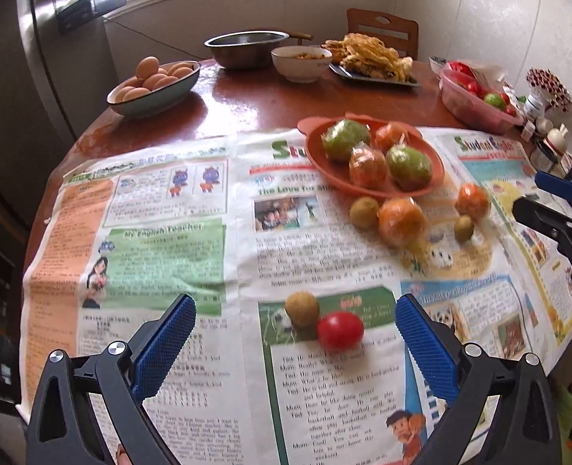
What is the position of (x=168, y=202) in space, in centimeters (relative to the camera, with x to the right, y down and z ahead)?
(-11.9, -3.0, 22.9)

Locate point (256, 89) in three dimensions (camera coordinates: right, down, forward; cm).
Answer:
(-5.4, -25.1, 38.4)

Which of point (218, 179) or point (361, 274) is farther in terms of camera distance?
point (218, 179)

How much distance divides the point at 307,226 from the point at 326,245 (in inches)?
0.97

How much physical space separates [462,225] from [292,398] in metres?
0.210

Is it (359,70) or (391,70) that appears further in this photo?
(359,70)

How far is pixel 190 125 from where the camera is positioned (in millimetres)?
317

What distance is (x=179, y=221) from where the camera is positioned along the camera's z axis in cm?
21.6

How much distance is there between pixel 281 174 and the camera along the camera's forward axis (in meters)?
0.247

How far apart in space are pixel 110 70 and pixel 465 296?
1.356 metres

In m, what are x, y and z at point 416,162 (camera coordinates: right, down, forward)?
(0.126, -0.068, 0.211)

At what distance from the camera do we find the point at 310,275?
0.188 m

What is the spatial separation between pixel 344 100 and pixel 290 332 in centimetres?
36.5

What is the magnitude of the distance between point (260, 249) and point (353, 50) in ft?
1.618

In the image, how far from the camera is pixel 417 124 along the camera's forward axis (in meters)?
0.332

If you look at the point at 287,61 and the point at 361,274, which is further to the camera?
the point at 287,61

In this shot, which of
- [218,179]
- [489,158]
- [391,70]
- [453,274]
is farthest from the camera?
[391,70]

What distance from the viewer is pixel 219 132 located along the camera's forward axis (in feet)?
0.991

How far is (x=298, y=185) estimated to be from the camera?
24.0cm

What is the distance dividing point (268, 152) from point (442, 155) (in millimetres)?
235

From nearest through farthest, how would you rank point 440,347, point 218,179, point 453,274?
1. point 440,347
2. point 453,274
3. point 218,179

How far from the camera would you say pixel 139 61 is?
2.671 feet

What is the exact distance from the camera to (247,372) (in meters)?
0.145
